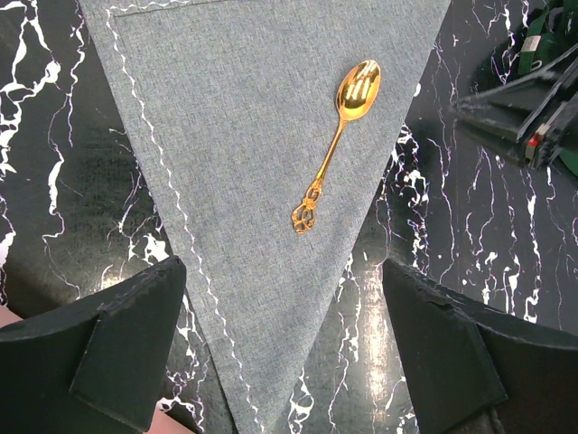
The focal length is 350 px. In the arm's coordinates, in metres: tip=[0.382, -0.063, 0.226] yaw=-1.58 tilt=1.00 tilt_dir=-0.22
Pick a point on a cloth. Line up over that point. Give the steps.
Cloth: at (223, 86)
Where the gripper would land: (222, 259)
Gap right in the image ~ -0.006 m
Gap up in the image ~ 0.177 m
Image right, in the arm's axes = (cos(yaw), sin(yaw)) = (cos(-1.58), sin(-1.58)) = (-0.009, -1.000)
Image up, in the arm's axes = (-sin(yaw), cos(yaw)) = (1.000, -0.009)
Move = gap right * image right + gap up * image up = -0.006 * (-0.009, -1.000) + 0.177 * (1.000, -0.009) = (0.177, 0.004) m
New position = tip + move = (0.382, -0.063) + (0.177, 0.004) = (0.559, -0.059) m
Distance to move = sqrt(0.177**2 + 0.004**2) = 0.177 m
Lined up before the move (within 0.02 m)? 0.177 >= 0.02, so no
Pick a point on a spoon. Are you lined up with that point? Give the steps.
Spoon: at (359, 85)
Where the gripper would land: (222, 259)
Gap right in the image ~ 0.138 m
Gap up in the image ~ 0.189 m
Image right, in the arm's axes = (cos(yaw), sin(yaw)) = (cos(-1.58), sin(-1.58)) = (-0.009, -1.000)
Image up, in the arm's axes = (-sin(yaw), cos(yaw)) = (1.000, -0.009)
Move = gap right * image right + gap up * image up = 0.138 * (-0.009, -1.000) + 0.189 * (1.000, -0.009) = (0.188, -0.140) m
New position = tip + move = (0.382, -0.063) + (0.188, -0.140) = (0.570, -0.203) m
Distance to move = sqrt(0.188**2 + (-0.140)**2) = 0.234 m
Lined up (within 0.02 m)? 0.234 >= 0.02, so no
